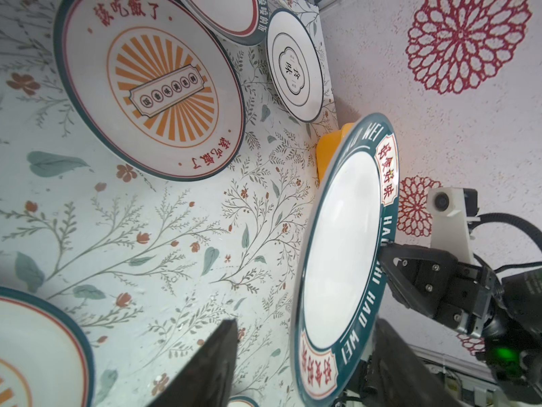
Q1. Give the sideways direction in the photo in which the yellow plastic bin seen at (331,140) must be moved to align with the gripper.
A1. left

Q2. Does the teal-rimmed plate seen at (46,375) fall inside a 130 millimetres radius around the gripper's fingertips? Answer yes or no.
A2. no

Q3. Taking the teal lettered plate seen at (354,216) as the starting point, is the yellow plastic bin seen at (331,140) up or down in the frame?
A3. up

